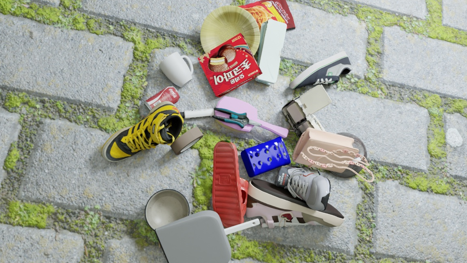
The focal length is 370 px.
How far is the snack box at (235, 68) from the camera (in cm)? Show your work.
Opposite edges: (205, 76), (251, 52)
Actual size across the view ≈ 15.7 cm
Size in pixels = √((251 - 205)² + (76 - 52)²) = 52 px
Distance from the camera = focal length · actual size / size in pixels = 370 · 15.7 / 52 = 111.7 cm
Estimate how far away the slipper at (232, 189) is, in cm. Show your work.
Opposite edges: (231, 142), (228, 227)
Actual size across the view ≈ 23.7 cm
Size in pixels = √((231 - 228)² + (227 - 142)²) = 85 px
Distance from the camera = focal length · actual size / size in pixels = 370 · 23.7 / 85 = 103.2 cm
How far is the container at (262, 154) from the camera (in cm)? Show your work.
Opposite edges: (244, 164), (286, 149)
Actual size across the view ≈ 13.2 cm
Size in pixels = √((286 - 244)² + (164 - 149)²) = 45 px
Distance from the camera = focal length · actual size / size in pixels = 370 · 13.2 / 45 = 108.5 cm
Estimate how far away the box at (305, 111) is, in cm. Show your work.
Opposite edges: (290, 125), (331, 101)
Actual size across the view ≈ 14.1 cm
Size in pixels = √((331 - 290)² + (125 - 101)²) = 48 px
Distance from the camera = focal length · actual size / size in pixels = 370 · 14.1 / 48 = 108.7 cm
